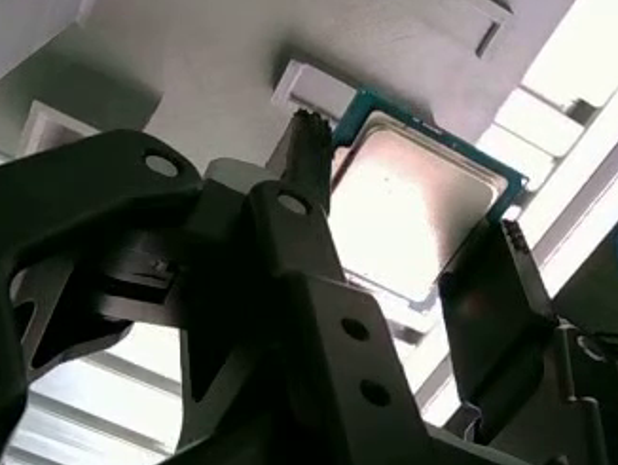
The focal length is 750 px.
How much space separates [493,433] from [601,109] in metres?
0.189

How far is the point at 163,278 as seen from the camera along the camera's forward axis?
0.114 metres

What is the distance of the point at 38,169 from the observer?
0.098 meters

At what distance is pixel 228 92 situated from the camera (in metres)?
0.271

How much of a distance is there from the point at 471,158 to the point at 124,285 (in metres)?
0.068

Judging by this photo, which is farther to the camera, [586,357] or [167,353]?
[167,353]

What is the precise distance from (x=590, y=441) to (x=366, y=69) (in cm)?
19.2

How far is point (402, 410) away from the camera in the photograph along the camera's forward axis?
79mm

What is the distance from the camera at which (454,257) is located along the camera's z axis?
154mm

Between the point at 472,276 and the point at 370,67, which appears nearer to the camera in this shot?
the point at 472,276

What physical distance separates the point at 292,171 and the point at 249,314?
0.035 meters

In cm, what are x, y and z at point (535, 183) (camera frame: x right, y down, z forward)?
(8.9, -1.9, 29.0)

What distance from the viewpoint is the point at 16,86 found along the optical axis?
277 mm

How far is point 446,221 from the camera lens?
0.150 meters

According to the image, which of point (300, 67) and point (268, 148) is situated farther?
point (268, 148)

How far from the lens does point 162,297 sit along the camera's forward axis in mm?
116

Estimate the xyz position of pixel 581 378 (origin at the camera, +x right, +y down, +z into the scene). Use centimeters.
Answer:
(4.0, 2.2, 10.8)

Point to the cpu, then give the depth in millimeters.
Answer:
[414, 209], 149 millimeters
